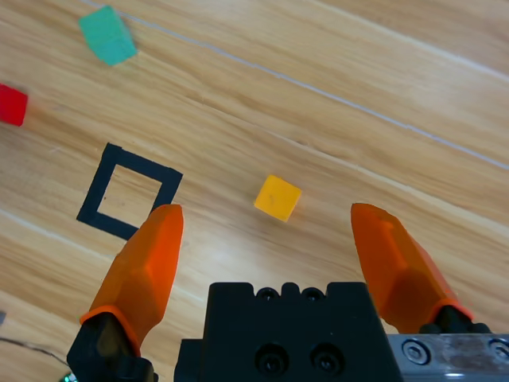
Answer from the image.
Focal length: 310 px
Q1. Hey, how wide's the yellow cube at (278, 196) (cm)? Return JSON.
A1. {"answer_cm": 4.0}

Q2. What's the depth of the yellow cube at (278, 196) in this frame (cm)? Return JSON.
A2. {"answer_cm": 33.6}

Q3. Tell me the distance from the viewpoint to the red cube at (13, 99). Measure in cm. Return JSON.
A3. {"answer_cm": 36.6}

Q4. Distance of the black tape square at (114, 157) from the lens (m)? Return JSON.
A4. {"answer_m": 0.382}

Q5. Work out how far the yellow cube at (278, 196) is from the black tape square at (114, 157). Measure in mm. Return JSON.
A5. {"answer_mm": 210}

